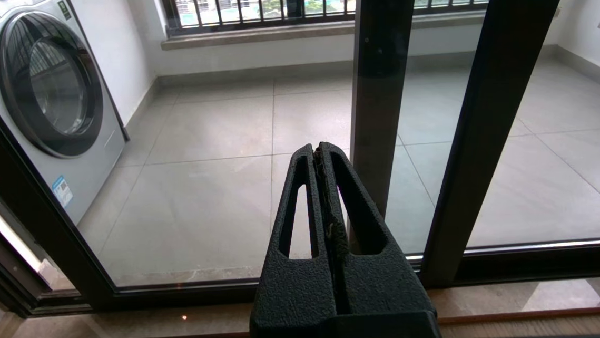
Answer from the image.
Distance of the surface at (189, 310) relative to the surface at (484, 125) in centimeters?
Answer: 87.2 centimetres
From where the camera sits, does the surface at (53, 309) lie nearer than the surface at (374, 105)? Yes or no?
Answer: No
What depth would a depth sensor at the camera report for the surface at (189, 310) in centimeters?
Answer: 95.2 centimetres
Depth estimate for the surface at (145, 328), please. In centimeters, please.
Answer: 91.2 centimetres
